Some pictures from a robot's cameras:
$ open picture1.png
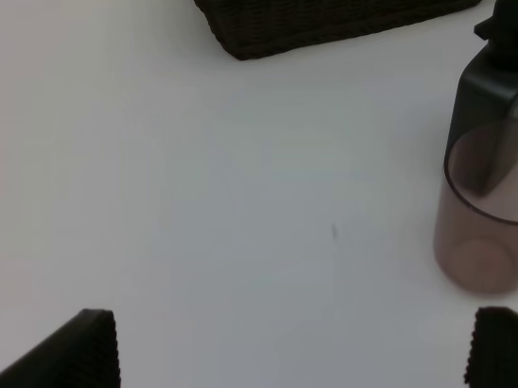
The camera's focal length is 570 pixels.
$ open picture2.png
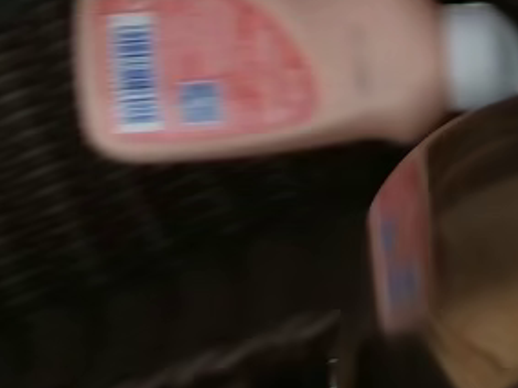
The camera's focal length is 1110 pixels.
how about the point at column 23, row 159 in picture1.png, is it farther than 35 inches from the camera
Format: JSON {"value": false}
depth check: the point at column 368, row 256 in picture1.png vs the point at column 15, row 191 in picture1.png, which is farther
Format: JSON {"value": "point at column 15, row 191 in picture1.png"}
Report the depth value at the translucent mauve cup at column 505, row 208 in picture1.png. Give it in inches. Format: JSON {"value_in": 14.3}
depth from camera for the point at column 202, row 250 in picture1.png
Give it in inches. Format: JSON {"value_in": 15.6}
